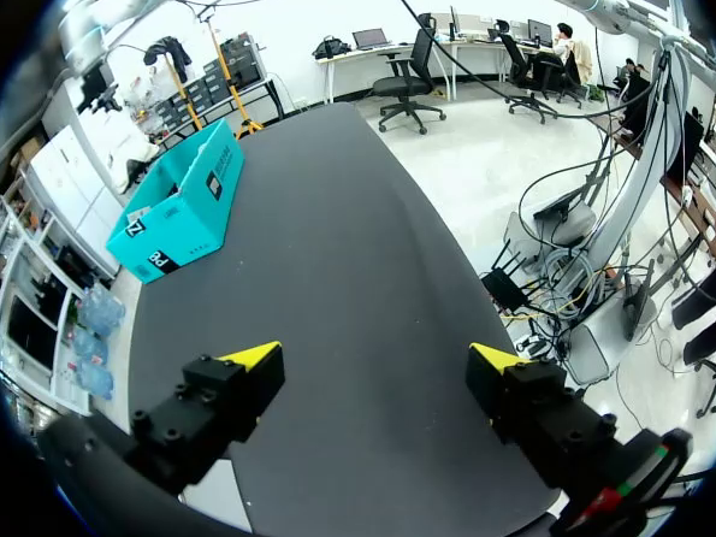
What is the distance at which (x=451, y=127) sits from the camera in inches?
77.36

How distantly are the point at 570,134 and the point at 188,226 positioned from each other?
313.0 centimetres

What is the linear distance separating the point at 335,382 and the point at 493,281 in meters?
0.896

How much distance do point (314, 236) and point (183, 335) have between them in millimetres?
306

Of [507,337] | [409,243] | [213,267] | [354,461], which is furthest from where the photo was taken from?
[213,267]

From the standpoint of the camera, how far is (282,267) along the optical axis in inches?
15.81

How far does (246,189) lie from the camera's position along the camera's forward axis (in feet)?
1.891

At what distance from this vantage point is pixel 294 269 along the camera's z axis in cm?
39.5

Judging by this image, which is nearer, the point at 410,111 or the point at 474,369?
the point at 474,369

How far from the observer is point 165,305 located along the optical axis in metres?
0.421

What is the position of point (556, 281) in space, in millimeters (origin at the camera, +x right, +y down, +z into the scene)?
(803, 60, 800)

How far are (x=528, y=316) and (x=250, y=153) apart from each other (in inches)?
46.07

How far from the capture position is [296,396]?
281mm

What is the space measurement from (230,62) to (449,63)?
8.798ft

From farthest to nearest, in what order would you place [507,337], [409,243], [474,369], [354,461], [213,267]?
[213,267] → [409,243] → [507,337] → [354,461] → [474,369]

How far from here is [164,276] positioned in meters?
0.471

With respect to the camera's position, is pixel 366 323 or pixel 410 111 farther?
pixel 410 111

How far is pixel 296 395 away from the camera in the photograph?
282mm

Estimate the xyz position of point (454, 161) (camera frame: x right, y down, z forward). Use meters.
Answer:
(0.706, -0.786, 1.663)

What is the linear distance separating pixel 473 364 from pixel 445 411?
0.183m

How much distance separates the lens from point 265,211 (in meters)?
0.501

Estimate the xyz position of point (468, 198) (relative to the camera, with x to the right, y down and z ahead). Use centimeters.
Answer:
(68.9, -43.8, 143.5)

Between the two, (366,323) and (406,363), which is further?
(366,323)
